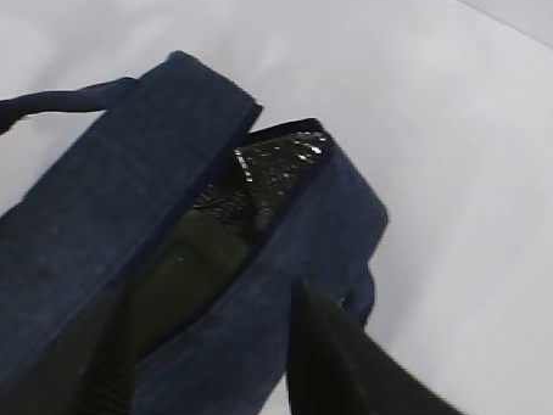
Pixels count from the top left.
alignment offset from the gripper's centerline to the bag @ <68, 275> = left: 54 millimetres, down: 50 millimetres
